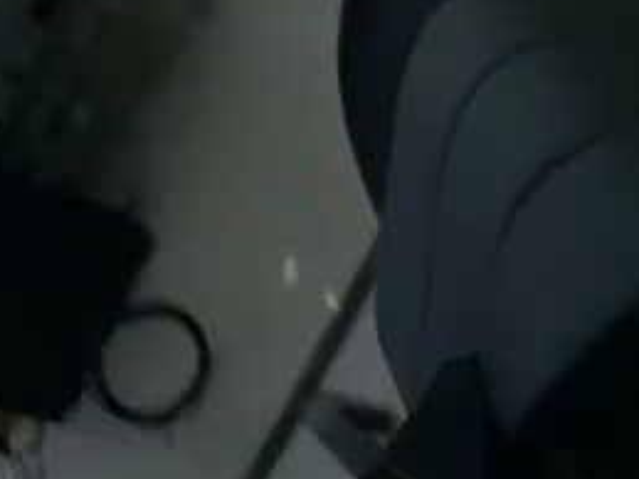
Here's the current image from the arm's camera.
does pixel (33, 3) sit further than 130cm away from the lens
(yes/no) Yes
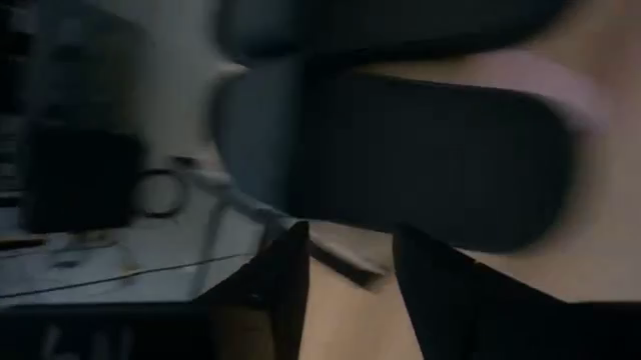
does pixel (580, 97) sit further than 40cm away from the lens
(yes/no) No
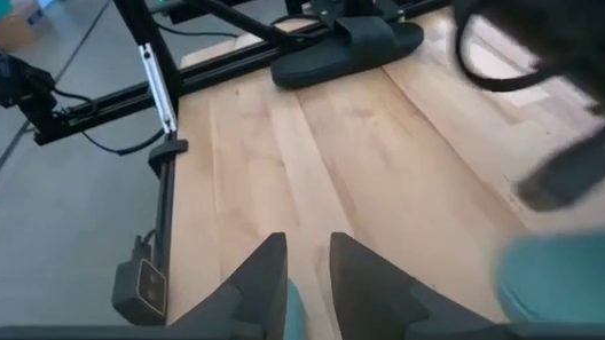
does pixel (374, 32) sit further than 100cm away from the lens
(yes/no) No
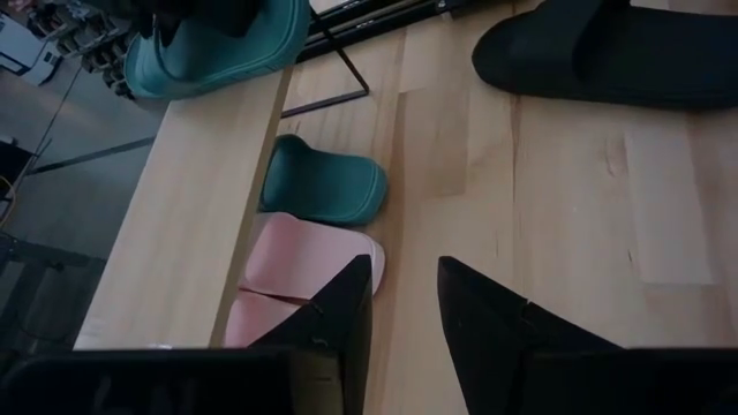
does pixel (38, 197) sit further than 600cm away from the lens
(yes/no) No
